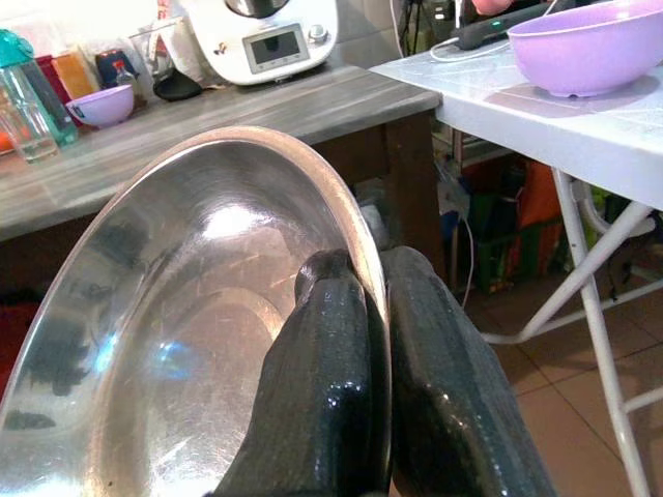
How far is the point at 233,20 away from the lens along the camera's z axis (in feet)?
2.72

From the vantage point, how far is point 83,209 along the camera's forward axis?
472mm

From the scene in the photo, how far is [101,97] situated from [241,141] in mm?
909

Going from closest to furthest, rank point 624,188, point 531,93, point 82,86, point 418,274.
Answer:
point 418,274
point 624,188
point 531,93
point 82,86

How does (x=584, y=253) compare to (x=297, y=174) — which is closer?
(x=297, y=174)

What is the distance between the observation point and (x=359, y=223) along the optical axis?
9.1cm

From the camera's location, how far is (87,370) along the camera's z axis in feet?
0.55

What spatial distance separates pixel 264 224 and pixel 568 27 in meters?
0.44

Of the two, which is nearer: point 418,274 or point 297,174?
point 418,274

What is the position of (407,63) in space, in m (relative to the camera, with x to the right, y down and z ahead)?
(0.130, -0.322, 0.750)

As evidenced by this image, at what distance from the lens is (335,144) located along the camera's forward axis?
0.52 meters

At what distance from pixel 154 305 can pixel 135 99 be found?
990 millimetres

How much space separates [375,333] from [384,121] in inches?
18.53

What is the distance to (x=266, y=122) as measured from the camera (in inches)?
23.08

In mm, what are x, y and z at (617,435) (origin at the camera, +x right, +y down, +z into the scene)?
(484, 329, 719)

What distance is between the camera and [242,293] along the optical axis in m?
0.15

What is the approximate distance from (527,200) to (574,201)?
31.9 centimetres

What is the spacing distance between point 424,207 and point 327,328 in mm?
567

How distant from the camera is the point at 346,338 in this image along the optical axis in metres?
0.07

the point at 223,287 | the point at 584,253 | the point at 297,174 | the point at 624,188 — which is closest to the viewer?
the point at 297,174

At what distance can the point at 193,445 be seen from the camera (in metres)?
0.14

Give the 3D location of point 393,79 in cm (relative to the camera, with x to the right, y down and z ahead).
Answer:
(8.8, -24.9, 63.3)

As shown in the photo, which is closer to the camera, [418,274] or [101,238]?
[418,274]
